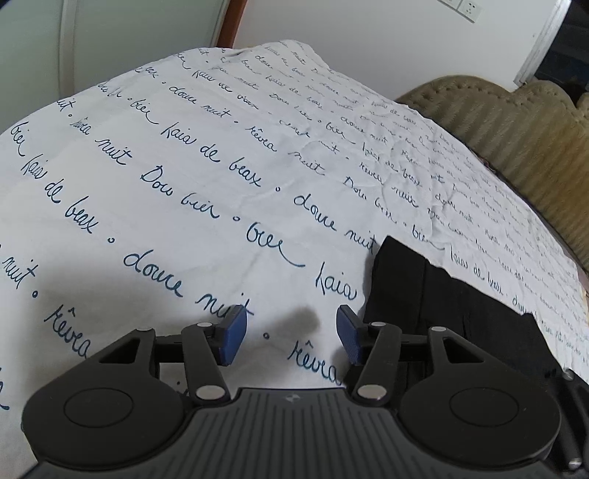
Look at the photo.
1. Depth to the pale green panel near (110, 48), please. (in m)
I'd estimate 0.464m.
2. How far is the pale green panel near (110, 48) from the white bedsheet near (191, 206) in m?
My estimate is 0.684m.
3. Camera-to-white bedsheet near (191, 206) range in m?
0.203m, roughly.
4. Would pixel (347, 193) be more than 0.4m from the camera in this shot? Return a boolean.
False
5. Tell me: pixel (384, 128) or pixel (286, 233), which is nearer the camera?
Looks like pixel (286, 233).
6. Is pixel (142, 98) further back in the scene than pixel (468, 270)? Return a boolean.
False
